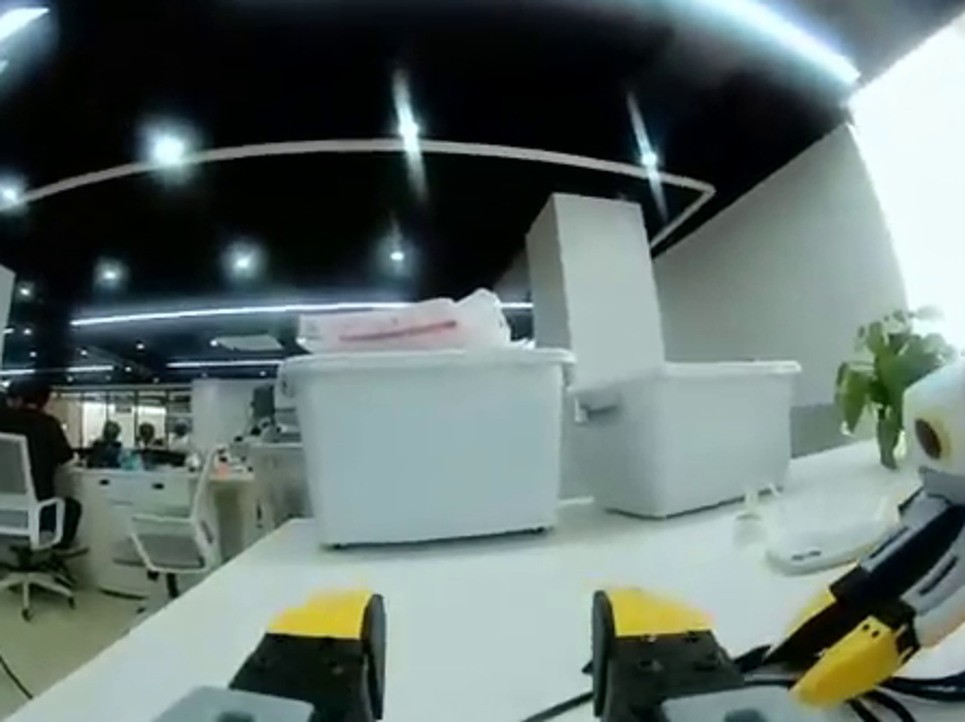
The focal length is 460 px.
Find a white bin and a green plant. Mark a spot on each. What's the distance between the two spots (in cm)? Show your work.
White bin: pixel (429, 446), depth ≈ 63.2 cm
Green plant: pixel (862, 392), depth ≈ 72.0 cm
Gap in the image plane ≈ 86.4 cm
Depth gap = 72.0 − 63.2 = 8.8 cm
Straight-line distance = √(gap in the image plane² + depth gap²) = √(86.4² + 8.8²) = 86.8 cm
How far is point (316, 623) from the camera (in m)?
0.08
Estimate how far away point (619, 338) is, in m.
3.04
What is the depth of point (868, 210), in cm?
193.4
